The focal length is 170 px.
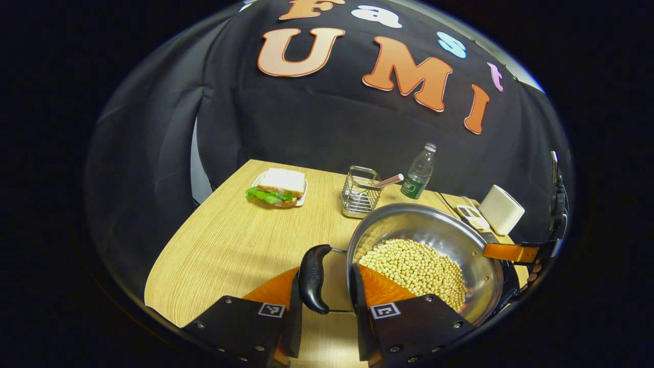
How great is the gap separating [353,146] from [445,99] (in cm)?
50.0

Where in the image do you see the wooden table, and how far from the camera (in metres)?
[230,245], 0.225 metres

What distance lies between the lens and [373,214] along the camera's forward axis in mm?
198

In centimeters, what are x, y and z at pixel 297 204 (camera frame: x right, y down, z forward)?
(-6.7, 4.3, 36.5)

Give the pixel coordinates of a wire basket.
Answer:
(360, 191)

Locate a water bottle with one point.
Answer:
(418,171)

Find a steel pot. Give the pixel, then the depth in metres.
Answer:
[429, 225], 0.238 metres

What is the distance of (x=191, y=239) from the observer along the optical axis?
0.202 meters

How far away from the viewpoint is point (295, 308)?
0.227ft

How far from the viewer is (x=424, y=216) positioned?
23.8 cm

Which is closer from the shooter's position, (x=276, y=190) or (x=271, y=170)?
(x=276, y=190)

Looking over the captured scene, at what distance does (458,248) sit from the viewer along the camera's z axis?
0.201 metres

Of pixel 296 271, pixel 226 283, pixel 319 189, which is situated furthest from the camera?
pixel 319 189

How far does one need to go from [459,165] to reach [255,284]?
96.2 cm

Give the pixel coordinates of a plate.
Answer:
(302, 199)

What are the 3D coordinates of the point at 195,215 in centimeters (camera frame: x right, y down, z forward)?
(-26.9, 6.7, 25.1)

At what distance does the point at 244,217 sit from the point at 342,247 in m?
0.203

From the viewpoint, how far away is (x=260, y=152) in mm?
676

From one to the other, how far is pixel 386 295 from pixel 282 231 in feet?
0.810

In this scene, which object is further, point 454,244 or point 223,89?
point 223,89

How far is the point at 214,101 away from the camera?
512mm

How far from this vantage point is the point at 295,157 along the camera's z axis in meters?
0.675
